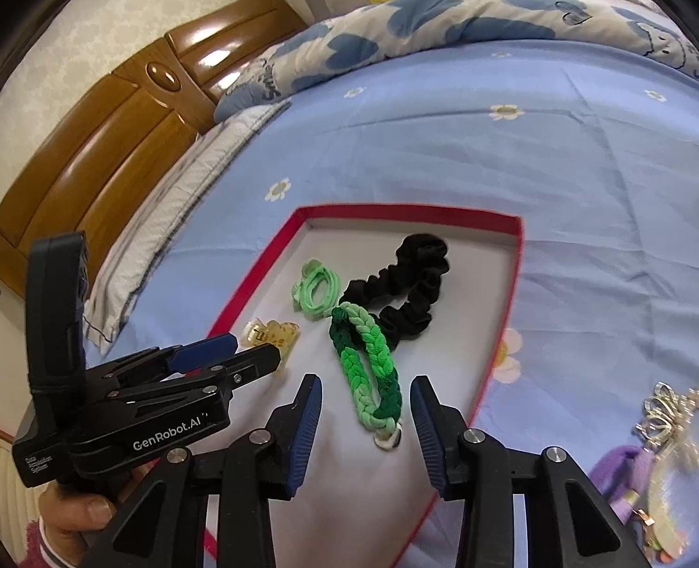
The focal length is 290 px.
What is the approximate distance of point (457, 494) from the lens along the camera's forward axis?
6.0cm

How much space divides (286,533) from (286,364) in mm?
125

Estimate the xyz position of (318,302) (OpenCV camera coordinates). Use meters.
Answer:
(-0.025, 0.015, 0.227)

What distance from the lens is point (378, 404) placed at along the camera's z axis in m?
0.146

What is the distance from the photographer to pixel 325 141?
40.8 cm

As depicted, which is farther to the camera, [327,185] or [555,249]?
[327,185]

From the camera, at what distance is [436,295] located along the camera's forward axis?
0.164 meters

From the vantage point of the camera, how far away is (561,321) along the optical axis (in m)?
0.137

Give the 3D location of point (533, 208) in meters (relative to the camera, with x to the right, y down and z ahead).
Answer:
(0.143, -0.063, 0.187)

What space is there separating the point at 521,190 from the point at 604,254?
3.57 inches

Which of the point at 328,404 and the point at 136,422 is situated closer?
the point at 136,422

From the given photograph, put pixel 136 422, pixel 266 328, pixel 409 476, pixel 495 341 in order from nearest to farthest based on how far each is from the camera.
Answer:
pixel 136 422 < pixel 409 476 < pixel 495 341 < pixel 266 328

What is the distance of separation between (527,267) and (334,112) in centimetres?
46.4

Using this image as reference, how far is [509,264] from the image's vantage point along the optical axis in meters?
0.172

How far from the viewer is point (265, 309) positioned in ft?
0.836

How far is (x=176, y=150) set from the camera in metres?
0.804

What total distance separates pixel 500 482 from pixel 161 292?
49.5 centimetres

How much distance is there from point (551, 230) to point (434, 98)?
30.5 cm

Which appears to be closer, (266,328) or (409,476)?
(409,476)

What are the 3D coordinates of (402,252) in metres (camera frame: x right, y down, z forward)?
(0.036, -0.022, 0.194)

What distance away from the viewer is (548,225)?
17.4cm

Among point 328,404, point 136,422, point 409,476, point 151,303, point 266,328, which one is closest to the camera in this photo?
point 136,422

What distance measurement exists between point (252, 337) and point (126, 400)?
0.364 feet
